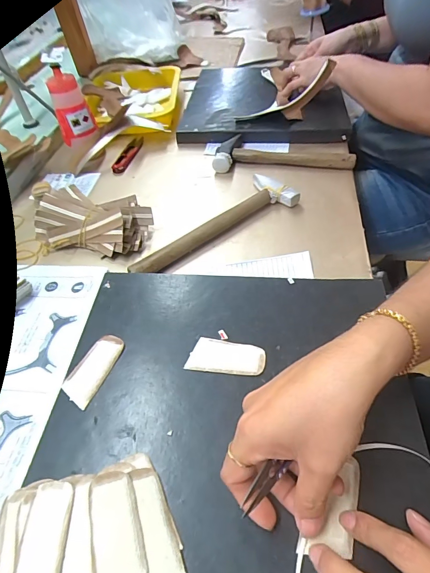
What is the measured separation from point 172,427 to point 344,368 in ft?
0.50

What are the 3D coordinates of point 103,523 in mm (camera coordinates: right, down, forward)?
(-73, 156, 229)

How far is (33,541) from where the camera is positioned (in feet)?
0.74

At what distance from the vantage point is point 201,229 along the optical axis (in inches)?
17.55

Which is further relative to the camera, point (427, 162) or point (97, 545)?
point (427, 162)

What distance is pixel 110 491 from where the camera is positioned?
0.24 m

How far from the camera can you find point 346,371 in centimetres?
20.3

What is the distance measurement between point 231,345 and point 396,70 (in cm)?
44.7

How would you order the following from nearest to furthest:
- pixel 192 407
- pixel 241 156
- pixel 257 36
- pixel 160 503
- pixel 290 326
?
pixel 160 503, pixel 192 407, pixel 290 326, pixel 241 156, pixel 257 36

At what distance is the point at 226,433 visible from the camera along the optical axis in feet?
0.92

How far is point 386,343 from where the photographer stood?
0.694ft

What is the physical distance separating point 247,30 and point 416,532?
1.21 metres

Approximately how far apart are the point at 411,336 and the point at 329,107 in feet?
1.81

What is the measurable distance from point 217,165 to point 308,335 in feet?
1.10

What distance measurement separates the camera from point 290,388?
0.21m

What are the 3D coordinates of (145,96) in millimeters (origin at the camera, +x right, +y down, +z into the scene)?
(-145, -399, 729)

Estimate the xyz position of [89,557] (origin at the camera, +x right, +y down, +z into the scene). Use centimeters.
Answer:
(-7.9, 17.0, 21.9)

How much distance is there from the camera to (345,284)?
0.37m

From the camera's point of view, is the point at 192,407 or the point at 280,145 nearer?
the point at 192,407

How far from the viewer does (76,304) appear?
15.76 inches

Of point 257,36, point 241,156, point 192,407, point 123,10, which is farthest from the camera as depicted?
point 257,36

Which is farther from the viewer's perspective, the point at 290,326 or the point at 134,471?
the point at 290,326

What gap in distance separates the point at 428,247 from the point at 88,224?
627 millimetres
